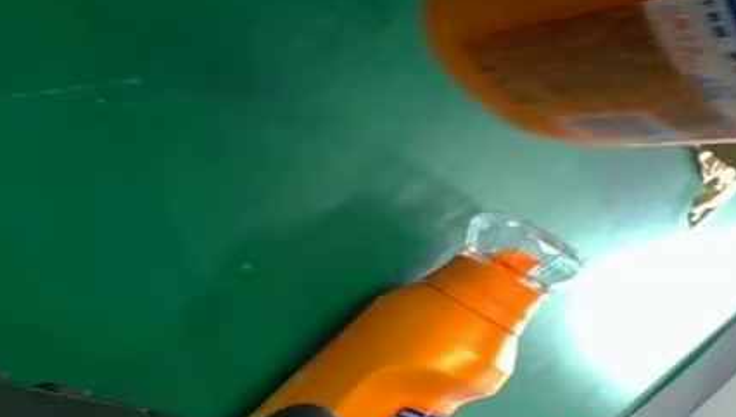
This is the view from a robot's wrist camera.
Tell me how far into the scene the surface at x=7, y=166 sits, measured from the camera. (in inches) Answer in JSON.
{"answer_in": 10.4}
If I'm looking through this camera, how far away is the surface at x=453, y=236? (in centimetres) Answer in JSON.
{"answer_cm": 43.0}
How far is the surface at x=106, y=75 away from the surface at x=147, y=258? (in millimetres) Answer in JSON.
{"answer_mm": 78}
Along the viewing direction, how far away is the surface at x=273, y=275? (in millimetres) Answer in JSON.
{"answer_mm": 356}
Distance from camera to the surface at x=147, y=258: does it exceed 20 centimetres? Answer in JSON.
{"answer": true}
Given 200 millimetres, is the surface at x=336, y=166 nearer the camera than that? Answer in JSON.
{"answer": false}
